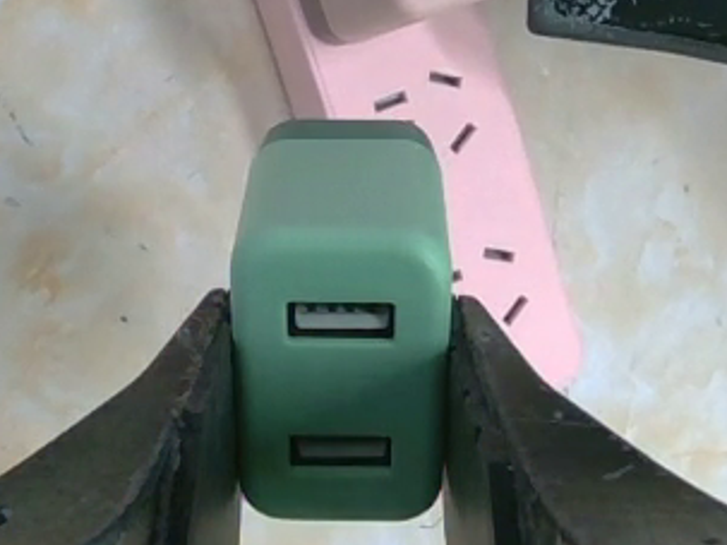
longest extent of the green plug: 5 centimetres
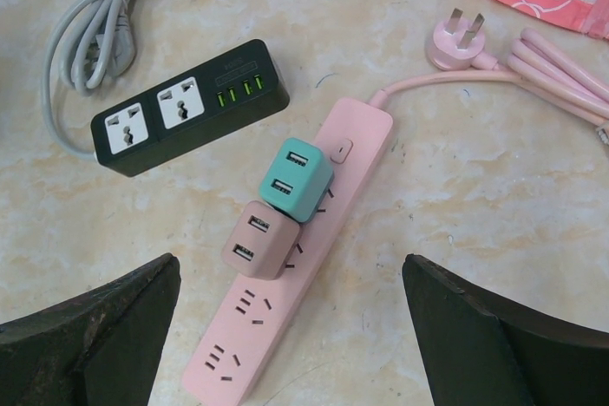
longest extent of the black power strip: 16 centimetres
